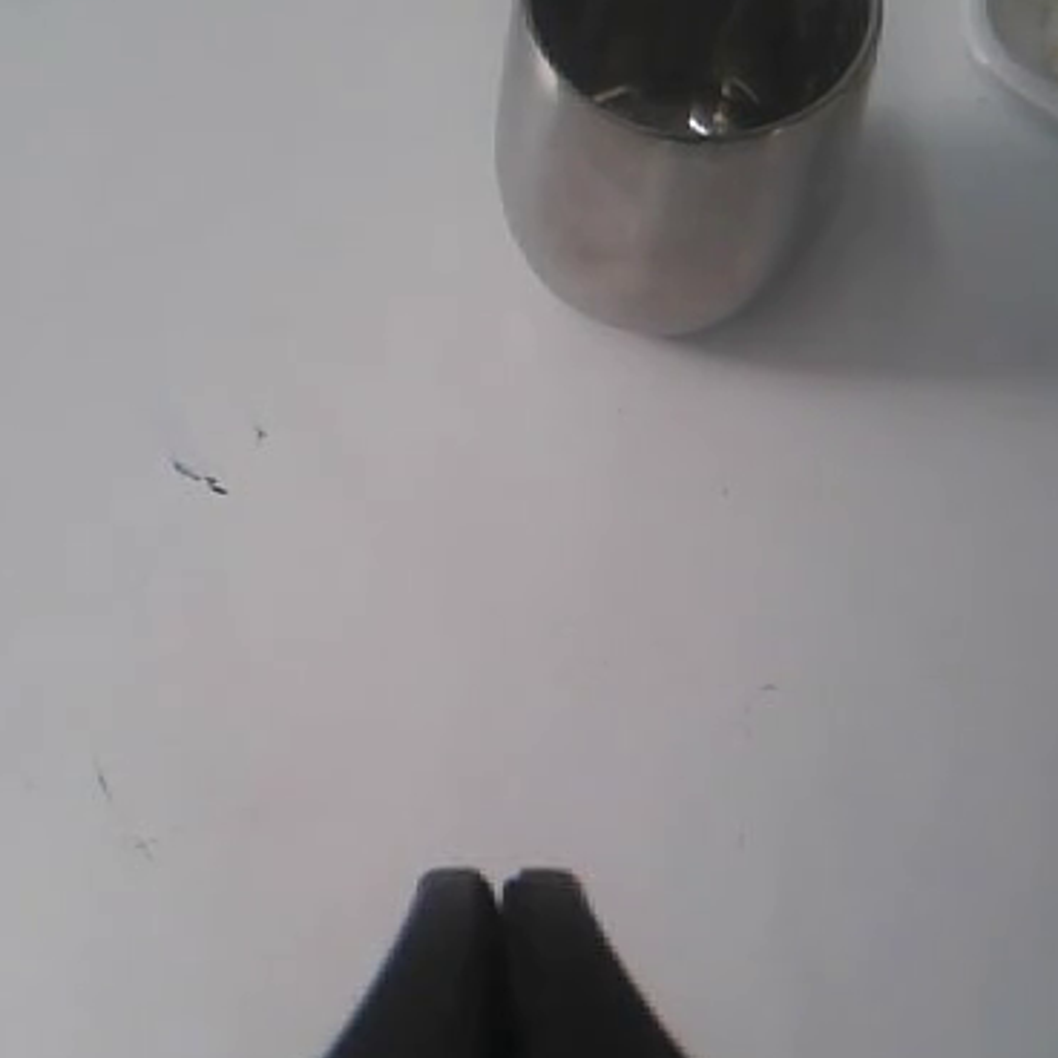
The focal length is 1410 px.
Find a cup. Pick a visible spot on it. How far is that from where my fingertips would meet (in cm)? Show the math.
Where the fingertips would meet: at (494, 974), depth ≈ 12.0 cm
Cup: at (682, 107), depth ≈ 32.5 cm
Forward = object depth − fingertip depth = 32.5 − 12.0 = 20.5 cm
Right of the fingertips ≈ 4.6 cm
Down from the fingertips ≈ -14.4 cm
Straight-line distance = √(forward² + right² + down²) = √(20.5² + 4.6² + (-14.4)²) = 25.5 cm
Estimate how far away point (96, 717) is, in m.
0.29
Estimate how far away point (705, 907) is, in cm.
28.0
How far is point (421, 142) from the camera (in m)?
0.35
